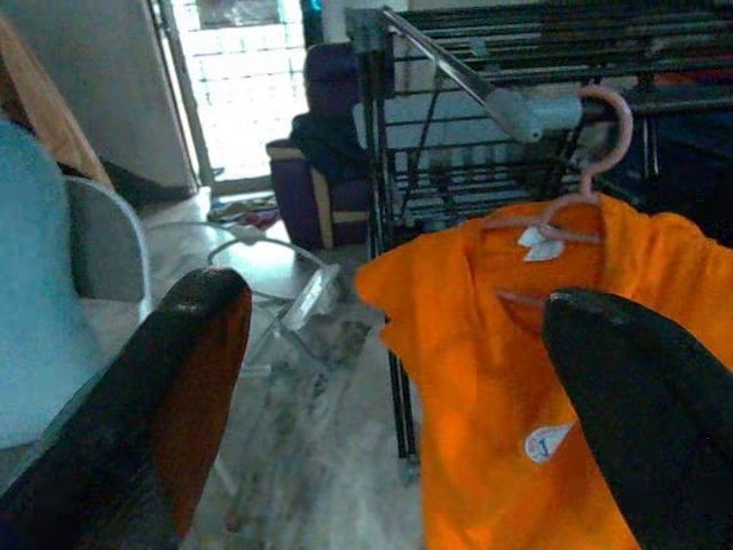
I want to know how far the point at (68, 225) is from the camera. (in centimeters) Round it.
The distance from the camera to the point at (68, 225) is 63cm.
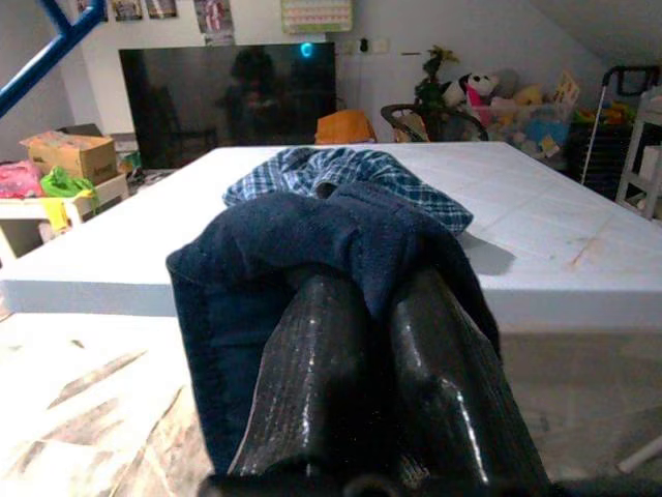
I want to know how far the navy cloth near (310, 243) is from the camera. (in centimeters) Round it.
The distance from the camera to the navy cloth near (310, 243) is 8cm.
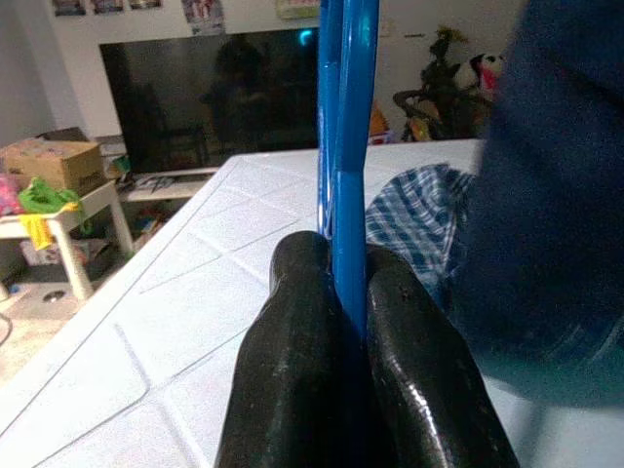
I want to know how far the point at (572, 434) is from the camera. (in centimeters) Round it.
The distance from the camera to the point at (572, 434) is 20cm.
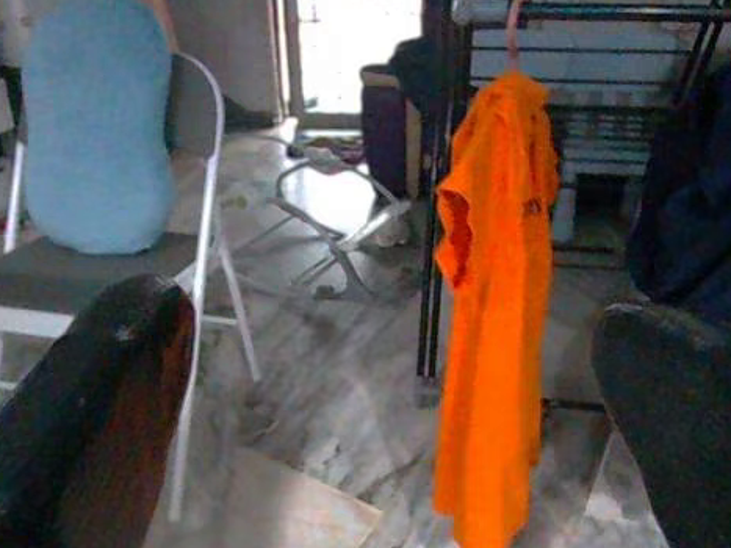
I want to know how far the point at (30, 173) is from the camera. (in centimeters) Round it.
The distance from the camera to the point at (30, 173) is 109cm.
